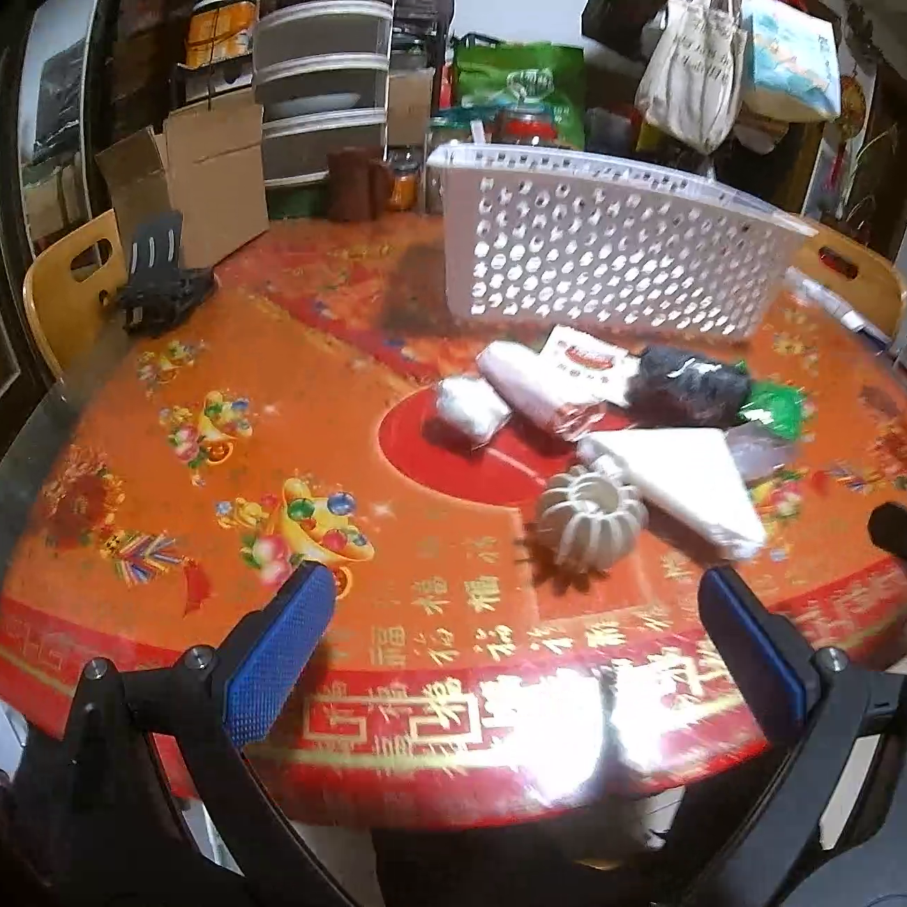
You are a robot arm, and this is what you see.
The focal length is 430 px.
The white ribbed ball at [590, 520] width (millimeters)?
around 41 mm
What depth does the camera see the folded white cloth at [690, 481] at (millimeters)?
around 185 mm
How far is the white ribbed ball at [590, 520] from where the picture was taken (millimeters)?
around 152 mm
